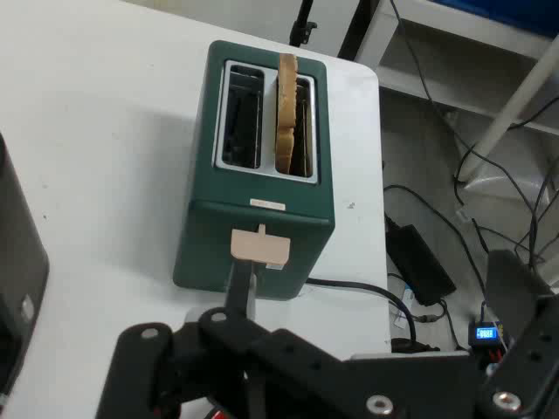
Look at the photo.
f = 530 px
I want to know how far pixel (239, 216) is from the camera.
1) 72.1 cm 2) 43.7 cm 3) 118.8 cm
2)
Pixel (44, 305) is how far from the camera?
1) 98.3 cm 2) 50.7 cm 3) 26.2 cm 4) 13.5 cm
2)
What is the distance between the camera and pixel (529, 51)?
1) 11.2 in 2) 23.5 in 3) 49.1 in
3)
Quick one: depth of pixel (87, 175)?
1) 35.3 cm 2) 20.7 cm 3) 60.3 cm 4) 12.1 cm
3)
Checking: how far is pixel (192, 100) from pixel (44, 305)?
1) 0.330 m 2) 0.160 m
1)
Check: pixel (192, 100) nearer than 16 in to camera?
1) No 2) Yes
1)
